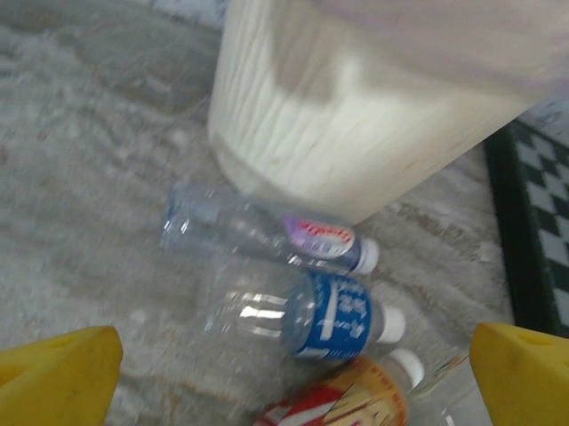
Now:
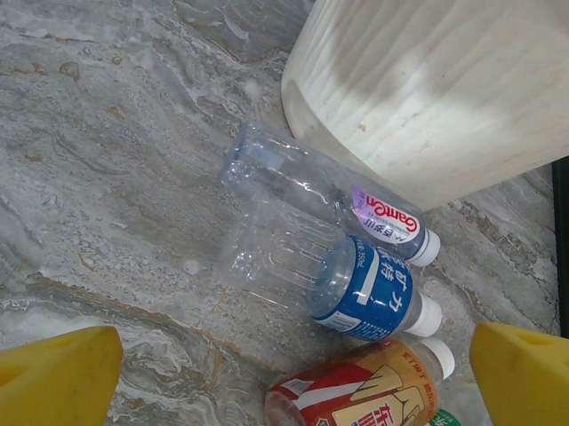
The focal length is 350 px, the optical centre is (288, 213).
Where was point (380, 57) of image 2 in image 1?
[272, 100]
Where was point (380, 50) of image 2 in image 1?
[269, 94]
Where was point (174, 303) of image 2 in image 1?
[125, 355]
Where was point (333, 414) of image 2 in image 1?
out of view
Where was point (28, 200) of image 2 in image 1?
out of view
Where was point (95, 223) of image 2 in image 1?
[38, 294]
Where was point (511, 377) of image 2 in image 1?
on the gripper
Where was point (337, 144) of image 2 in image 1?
[260, 177]
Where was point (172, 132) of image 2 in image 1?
[105, 194]
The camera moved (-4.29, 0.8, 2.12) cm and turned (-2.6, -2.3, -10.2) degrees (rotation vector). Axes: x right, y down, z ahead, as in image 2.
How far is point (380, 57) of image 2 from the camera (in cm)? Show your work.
Same point in image 1: (272, 100)
Lens distortion: small
With the camera's turn undone = (272, 100) rotated by (2.6, 2.3, 10.2) degrees = (308, 82)
Shift in x = 308 - 380 = -72 px
Pixels from centre = 308 - 288 = 20 px
Depth = (focal length · move right - pixels from centre · move ahead) / shift = (350 · (-4.29) - 20 · 2.12) / (-72) = (-1501.5 - 42.4) / (-72) = -1543.9 / (-72) = 21.4 cm
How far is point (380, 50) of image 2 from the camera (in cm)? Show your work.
Same point in image 1: (269, 94)
Lens distortion: small
With the camera's turn undone = (269, 94) rotated by (2.6, 2.3, 10.2) degrees = (306, 76)
Shift in x = 306 - 380 = -74 px
Pixels from centre = 306 - 288 = 18 px
Depth = (focal length · move right - pixels from centre · move ahead) / shift = (350 · (-4.29) - 18 · 2.12) / (-74) = (-1501.5 - 38.16) / (-74) = -1539.66 / (-74) = 20.8 cm
